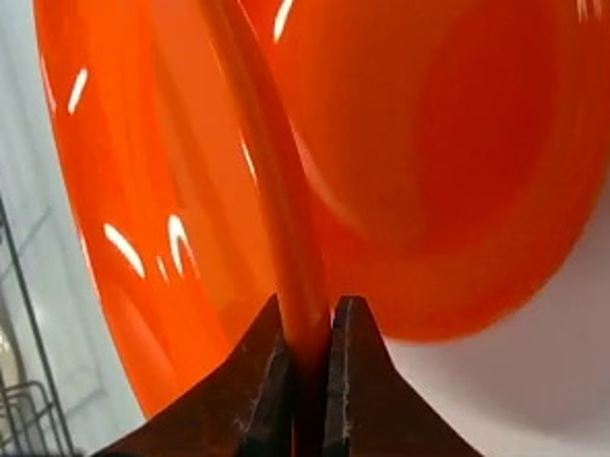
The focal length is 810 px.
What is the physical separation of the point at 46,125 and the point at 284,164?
0.374 m

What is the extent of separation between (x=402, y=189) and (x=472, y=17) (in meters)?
0.053

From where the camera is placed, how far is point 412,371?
247 mm

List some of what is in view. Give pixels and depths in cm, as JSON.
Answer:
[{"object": "held orange plate", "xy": [149, 133], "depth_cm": 21.3}]

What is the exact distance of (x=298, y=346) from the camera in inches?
4.50

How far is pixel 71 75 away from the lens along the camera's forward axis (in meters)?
0.228

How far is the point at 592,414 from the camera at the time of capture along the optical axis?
196mm

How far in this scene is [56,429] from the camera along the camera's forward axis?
1.733 feet

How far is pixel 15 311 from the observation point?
56.3 cm

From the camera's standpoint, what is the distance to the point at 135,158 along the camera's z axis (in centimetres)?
22.1

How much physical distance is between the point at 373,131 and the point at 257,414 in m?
0.156

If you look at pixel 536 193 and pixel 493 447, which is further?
pixel 493 447

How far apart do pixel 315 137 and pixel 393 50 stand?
4.3 cm

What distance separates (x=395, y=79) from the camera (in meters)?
0.225

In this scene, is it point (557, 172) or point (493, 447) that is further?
point (493, 447)

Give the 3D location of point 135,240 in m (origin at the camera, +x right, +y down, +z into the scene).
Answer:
(-0.047, 0.003, 0.228)

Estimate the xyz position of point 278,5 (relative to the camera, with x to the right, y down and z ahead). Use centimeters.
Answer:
(-0.8, -7.1, 25.6)
